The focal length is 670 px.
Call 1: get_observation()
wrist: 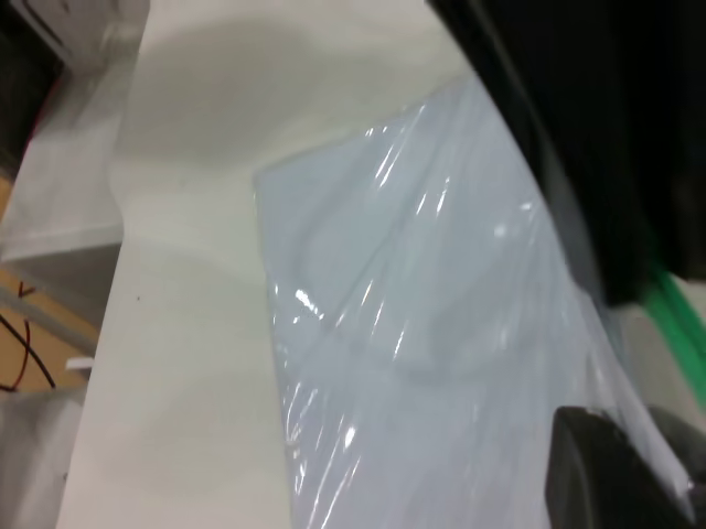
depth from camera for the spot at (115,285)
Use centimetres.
39.5 centimetres
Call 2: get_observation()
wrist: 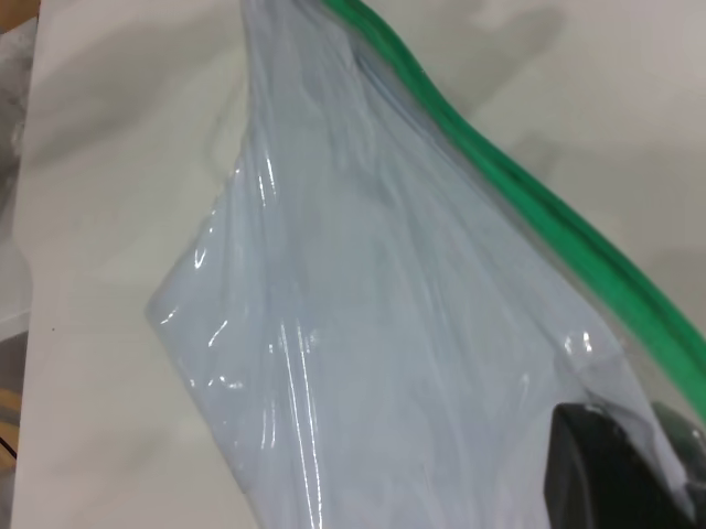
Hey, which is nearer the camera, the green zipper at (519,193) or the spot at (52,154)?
the green zipper at (519,193)
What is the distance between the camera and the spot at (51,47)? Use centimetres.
56.7 centimetres
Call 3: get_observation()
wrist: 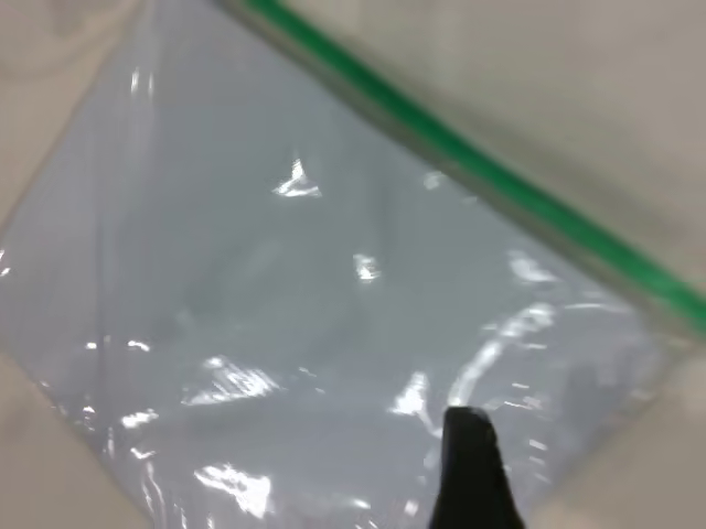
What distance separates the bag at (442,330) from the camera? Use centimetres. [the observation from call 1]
30.6 centimetres
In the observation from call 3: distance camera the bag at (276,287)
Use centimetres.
31.5 centimetres
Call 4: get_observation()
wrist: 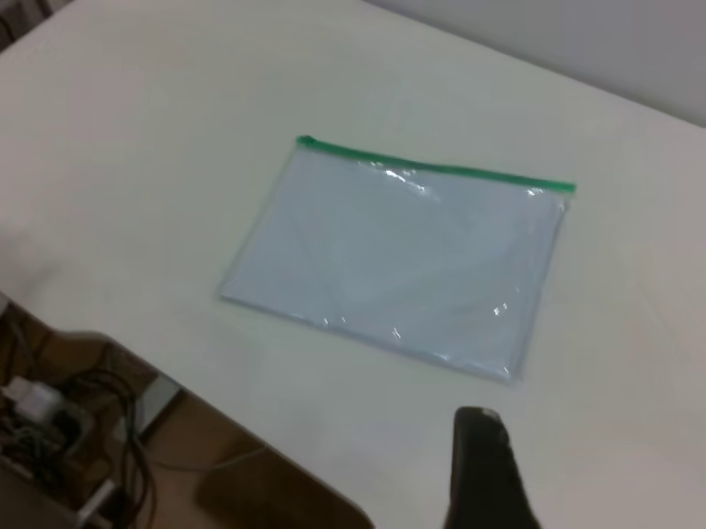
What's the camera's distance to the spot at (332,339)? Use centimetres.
65.0 centimetres
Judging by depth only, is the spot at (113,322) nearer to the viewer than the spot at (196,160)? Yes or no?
yes
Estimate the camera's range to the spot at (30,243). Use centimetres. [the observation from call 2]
46.8 centimetres
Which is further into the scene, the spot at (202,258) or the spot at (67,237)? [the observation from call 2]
the spot at (67,237)
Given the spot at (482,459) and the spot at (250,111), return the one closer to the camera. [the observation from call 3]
the spot at (482,459)
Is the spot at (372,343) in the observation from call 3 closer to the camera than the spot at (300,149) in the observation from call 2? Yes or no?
yes
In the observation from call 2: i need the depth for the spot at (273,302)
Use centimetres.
34.0 centimetres
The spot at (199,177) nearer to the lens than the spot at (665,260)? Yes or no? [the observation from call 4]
no
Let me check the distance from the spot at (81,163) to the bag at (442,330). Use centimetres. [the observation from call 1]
83.2 centimetres
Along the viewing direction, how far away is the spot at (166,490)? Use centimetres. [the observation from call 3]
33.3 centimetres
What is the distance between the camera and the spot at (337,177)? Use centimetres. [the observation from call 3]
30.5 centimetres
